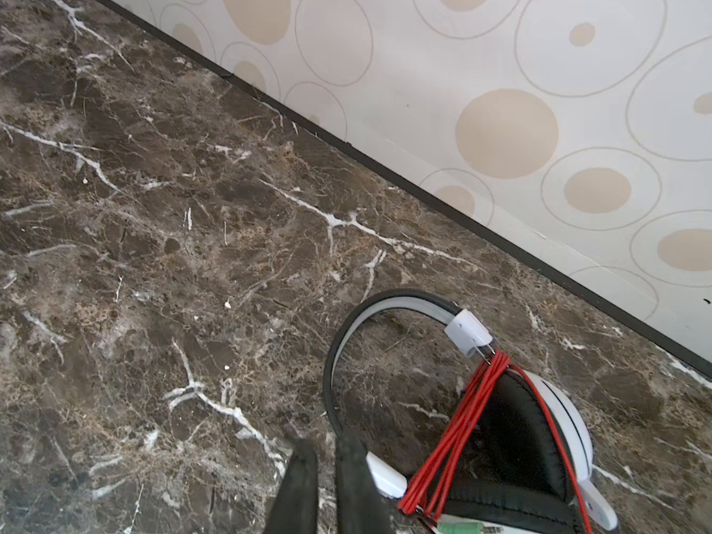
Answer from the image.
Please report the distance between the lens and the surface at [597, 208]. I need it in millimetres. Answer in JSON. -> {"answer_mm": 416}
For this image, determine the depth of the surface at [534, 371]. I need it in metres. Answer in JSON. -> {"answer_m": 0.404}
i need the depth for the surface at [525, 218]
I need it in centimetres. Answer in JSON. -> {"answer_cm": 46.8}
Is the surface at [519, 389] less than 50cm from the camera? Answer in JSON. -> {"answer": true}
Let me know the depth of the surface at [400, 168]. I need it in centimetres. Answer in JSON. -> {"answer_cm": 49.4}
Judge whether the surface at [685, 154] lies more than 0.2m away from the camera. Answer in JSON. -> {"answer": true}
